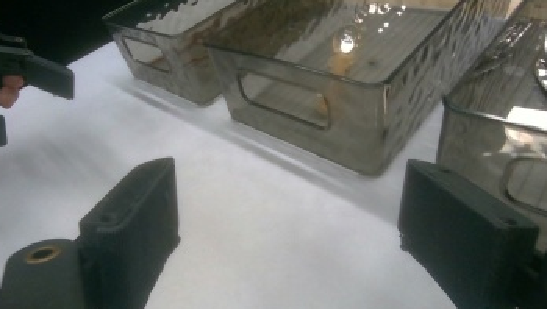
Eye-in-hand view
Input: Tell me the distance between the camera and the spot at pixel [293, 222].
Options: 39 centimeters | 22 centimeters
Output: 22 centimeters
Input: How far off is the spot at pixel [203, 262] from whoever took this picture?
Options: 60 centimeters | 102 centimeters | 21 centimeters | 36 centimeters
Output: 21 centimeters
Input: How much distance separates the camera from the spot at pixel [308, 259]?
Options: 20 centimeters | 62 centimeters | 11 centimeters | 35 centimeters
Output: 20 centimeters
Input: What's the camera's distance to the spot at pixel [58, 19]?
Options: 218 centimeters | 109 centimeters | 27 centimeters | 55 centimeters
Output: 55 centimeters
